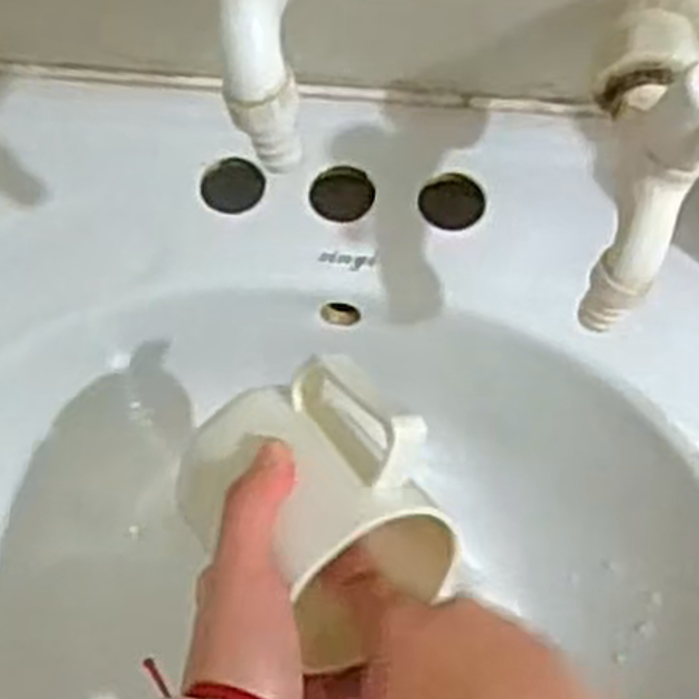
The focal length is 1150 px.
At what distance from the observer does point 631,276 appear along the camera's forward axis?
430 millimetres

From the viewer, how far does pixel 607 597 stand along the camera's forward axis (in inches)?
23.24

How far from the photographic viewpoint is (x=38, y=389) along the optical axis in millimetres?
572

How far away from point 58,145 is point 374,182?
0.158m

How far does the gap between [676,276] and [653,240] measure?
149 mm

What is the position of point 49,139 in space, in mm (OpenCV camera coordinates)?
(-150, -104, 580)

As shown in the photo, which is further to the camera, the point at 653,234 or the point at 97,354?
the point at 97,354

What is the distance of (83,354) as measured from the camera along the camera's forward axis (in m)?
0.571

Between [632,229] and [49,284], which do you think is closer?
[632,229]

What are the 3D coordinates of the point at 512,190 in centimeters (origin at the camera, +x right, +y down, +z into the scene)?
(7.8, -7.6, 57.7)

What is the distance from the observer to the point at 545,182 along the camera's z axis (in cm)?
57.8

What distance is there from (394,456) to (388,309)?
0.531 feet

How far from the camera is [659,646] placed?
54.9 cm

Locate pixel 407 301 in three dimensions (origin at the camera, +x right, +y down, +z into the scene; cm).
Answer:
(2.7, -2.2, 56.3)

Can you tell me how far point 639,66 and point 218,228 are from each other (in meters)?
0.212

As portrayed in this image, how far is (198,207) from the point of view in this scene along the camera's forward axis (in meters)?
0.570

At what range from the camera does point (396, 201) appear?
57.4cm

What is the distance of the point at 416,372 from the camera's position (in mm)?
657

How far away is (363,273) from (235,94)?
8.83 inches

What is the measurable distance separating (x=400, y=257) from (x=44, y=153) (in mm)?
185
